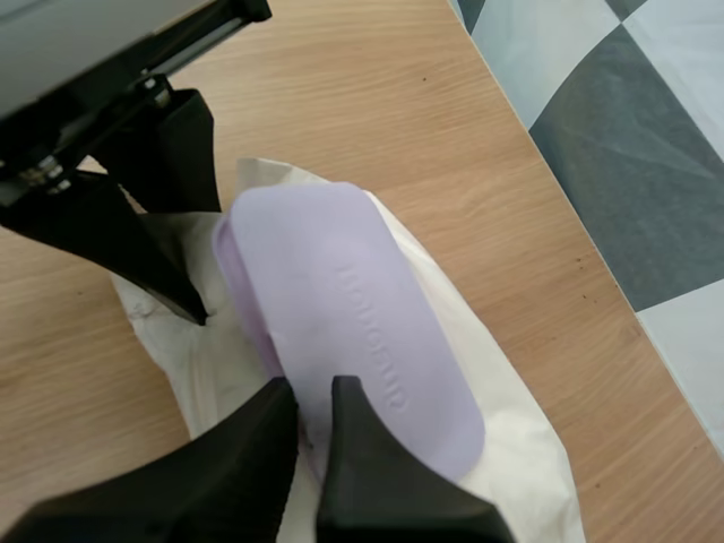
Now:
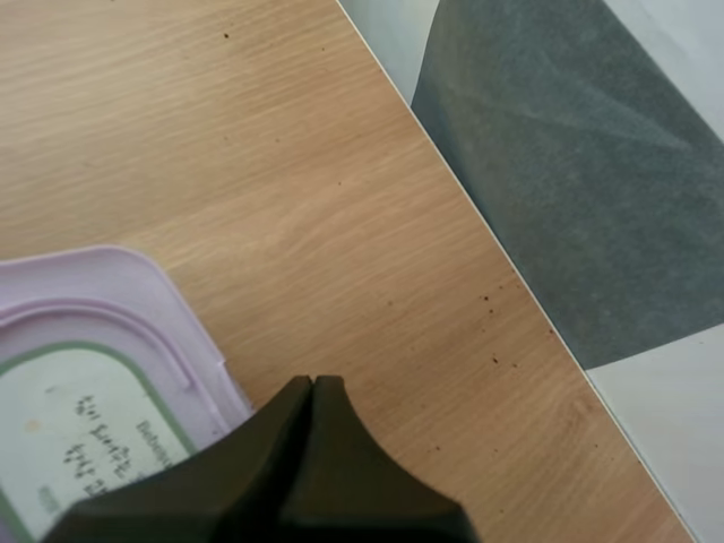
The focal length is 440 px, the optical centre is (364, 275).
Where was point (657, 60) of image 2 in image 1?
[702, 129]
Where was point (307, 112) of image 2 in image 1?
[473, 133]
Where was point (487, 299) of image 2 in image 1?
[579, 260]
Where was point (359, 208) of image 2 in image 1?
[505, 195]
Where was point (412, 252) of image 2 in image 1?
[536, 226]
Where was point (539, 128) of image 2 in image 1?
[624, 159]
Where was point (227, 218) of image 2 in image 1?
[434, 190]
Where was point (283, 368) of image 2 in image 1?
[469, 279]
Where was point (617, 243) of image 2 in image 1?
[666, 230]
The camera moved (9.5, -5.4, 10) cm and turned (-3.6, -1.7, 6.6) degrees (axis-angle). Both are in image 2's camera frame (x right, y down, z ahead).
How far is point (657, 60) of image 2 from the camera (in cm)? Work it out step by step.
Same point in image 1: (702, 129)
Lens distortion: small
Without the rotation = (702, 129) rotated by (3.6, 1.7, -6.6) degrees = (711, 53)
Disparity in x = 711 - 657 = 54 px
Pixels from centre = 711 - 364 = 347 px
Depth = (focal length * move right - pixels from centre * move ahead) / disparity = (440 * 9.5 - 347 * 10) / 54 = (4180 - 3470) / 54 = 710 / 54 = 13.1 cm
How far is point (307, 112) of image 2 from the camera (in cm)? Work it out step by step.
Same point in image 1: (473, 133)
Lens distortion: small
Without the rotation = (473, 133) rotated by (3.6, 1.7, -6.6) degrees = (470, 88)
Disparity in x = 470 - 307 = 163 px
Pixels from centre = 470 - 364 = 106 px
Depth = (focal length * move right - pixels from centre * move ahead) / disparity = (440 * 9.5 - 106 * 10) / 163 = (4180 - 1060) / 163 = 3120 / 163 = 19.1 cm
